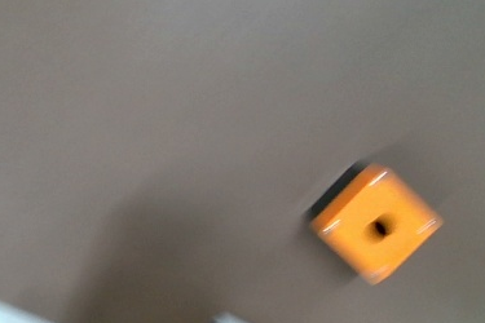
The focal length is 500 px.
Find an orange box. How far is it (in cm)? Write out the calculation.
Position in the image: (370, 217)
Edges: (335, 182), (409, 256)
Apparent size = √((409 - 335)² + (256 - 182)²) = 105 px
Real size ≈ 9.9 cm
Depth = focal length · real size / apparent size = 500 · 9.9 / 105 = 47.1 cm
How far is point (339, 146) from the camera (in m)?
0.493
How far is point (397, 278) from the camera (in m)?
0.525
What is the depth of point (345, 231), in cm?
45.0
